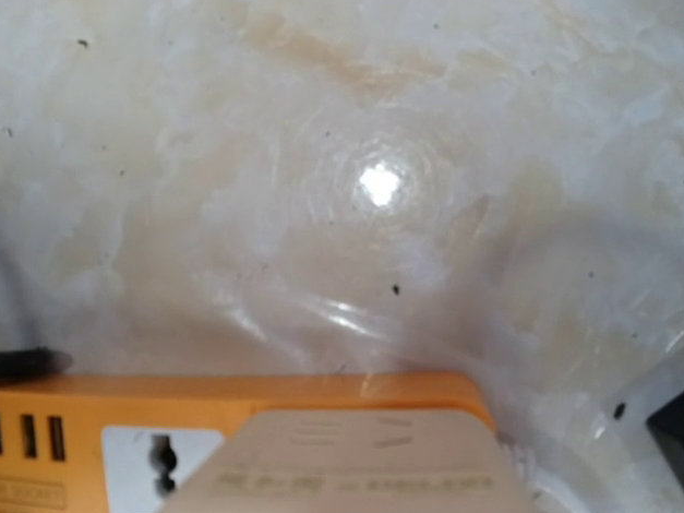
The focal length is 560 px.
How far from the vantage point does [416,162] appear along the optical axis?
15.6 cm

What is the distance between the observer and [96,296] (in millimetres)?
168

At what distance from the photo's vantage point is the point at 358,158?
6.23 inches

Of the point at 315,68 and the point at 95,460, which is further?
the point at 315,68

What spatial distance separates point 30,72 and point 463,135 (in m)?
0.149

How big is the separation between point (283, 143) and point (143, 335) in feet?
0.238

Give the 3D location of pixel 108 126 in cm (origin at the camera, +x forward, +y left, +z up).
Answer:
(17.0, 7.6, 4.2)

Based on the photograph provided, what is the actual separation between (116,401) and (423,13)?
139 mm

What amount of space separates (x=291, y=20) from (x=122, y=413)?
0.123 meters

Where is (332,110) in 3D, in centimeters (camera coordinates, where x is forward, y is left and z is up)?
(16.0, 0.3, 4.3)

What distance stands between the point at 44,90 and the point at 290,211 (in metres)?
0.100

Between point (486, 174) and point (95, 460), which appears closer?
point (95, 460)

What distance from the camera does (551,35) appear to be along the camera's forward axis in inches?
5.99

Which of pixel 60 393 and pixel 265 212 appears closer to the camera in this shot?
pixel 60 393

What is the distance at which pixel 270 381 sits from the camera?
0.498 ft

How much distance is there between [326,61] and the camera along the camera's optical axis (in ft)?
0.528

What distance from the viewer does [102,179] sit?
0.169 m

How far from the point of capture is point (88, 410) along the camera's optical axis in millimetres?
134

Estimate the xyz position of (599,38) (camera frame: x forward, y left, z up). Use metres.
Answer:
(0.150, -0.076, 0.064)

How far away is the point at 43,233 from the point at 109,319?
3.8 centimetres

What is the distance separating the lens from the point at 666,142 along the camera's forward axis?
0.146 meters
